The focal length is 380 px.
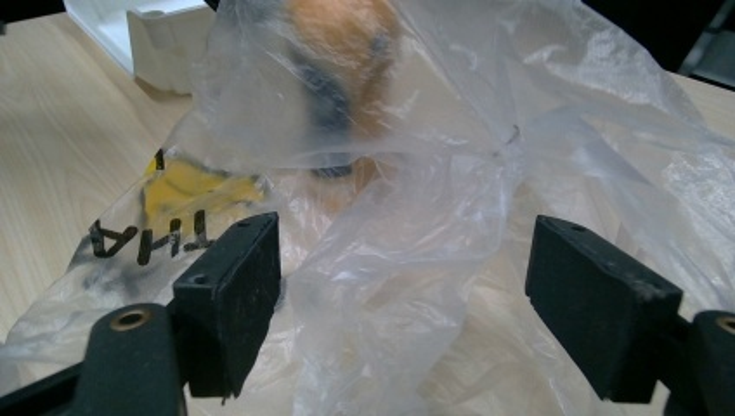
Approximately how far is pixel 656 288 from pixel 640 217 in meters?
0.23

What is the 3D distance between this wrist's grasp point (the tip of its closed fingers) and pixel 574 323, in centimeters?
5.1

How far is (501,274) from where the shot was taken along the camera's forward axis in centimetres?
21.8

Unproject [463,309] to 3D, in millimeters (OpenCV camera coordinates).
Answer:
(52, 55, 203)

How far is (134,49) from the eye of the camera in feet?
1.03

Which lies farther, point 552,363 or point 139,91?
point 139,91

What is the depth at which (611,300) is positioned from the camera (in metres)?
0.07

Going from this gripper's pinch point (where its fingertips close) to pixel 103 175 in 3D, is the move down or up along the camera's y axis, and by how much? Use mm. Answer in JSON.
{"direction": "up", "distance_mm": 31}

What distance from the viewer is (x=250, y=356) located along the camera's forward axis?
7.8 cm

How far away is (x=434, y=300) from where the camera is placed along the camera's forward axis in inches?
8.17

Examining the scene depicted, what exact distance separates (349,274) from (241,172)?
4.42 inches

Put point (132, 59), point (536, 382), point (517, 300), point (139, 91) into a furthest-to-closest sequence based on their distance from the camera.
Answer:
point (139, 91) > point (132, 59) > point (517, 300) > point (536, 382)

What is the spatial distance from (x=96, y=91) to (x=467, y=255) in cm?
38.4

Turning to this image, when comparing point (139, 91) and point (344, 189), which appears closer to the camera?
point (344, 189)

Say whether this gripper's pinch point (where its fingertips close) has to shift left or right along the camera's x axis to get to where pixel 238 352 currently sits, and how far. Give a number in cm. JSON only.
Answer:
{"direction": "left", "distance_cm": 3.3}

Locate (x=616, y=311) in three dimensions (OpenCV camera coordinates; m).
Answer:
(0.046, 0.019, 0.068)

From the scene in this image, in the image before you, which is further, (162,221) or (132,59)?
(132,59)

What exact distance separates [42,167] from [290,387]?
269 millimetres

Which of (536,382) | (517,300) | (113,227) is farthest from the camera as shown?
(113,227)

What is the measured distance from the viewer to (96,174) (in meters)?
0.28

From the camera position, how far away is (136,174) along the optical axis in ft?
0.93

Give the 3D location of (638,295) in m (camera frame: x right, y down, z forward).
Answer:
(0.046, 0.015, 0.064)

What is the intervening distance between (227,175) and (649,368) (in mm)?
252

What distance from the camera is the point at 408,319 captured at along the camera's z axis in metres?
0.20

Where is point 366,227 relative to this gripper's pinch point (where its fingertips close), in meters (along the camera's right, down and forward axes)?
(-0.009, 0.006, 0.127)

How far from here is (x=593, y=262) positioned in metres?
0.07

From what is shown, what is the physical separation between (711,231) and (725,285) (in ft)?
0.14
